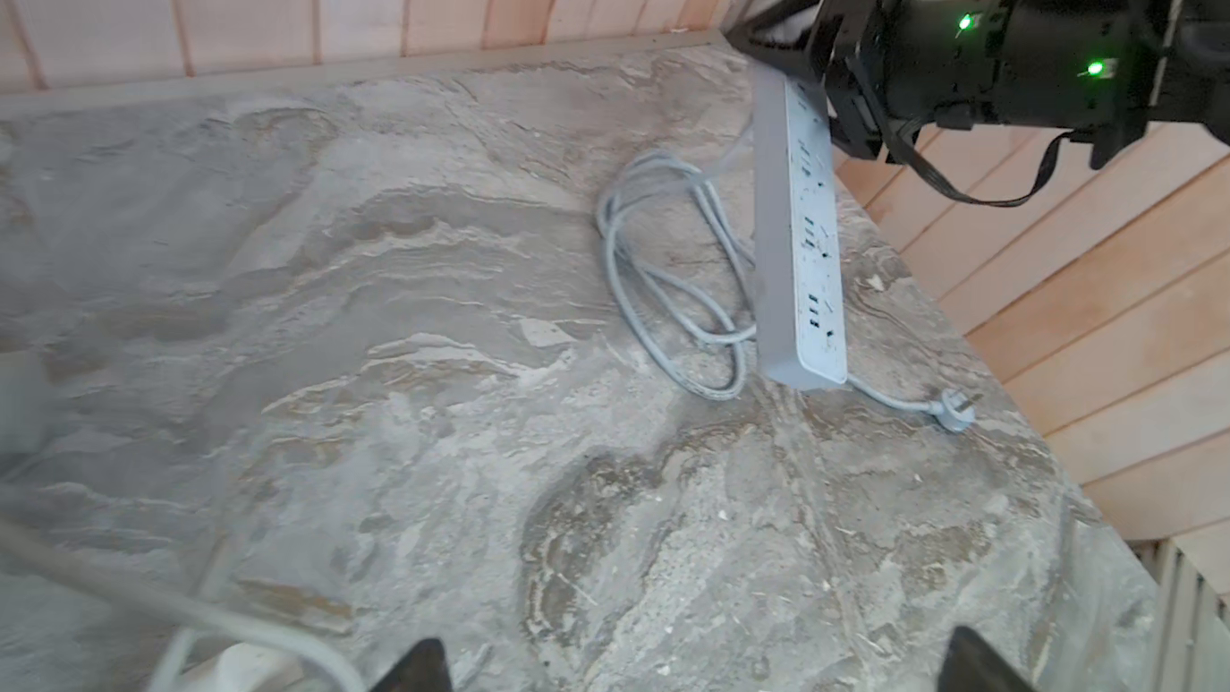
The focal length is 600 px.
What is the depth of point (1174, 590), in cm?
59.5
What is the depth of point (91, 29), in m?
0.319
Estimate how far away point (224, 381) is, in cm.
29.1
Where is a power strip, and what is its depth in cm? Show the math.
Position in the image: (798, 270)
Edges: (784, 74), (804, 390)
Apparent size = √((804 - 784)² + (390 - 74)²) = 317 px
True size ≈ 16.8 cm
Distance from the camera = focal length × true size / apparent size = 600 × 16.8 / 317 = 31.8 cm
